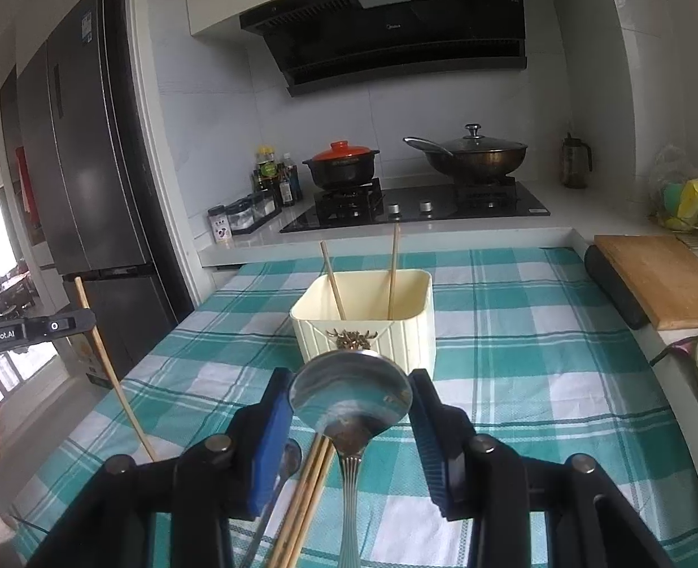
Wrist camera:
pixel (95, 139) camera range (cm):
84.6
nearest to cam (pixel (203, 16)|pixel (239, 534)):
pixel (239, 534)
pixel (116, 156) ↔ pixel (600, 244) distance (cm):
127.9
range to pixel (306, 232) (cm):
95.8
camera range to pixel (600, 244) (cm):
53.1
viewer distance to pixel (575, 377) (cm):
36.9
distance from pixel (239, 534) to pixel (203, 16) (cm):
131.8
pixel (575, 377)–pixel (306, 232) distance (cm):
76.6
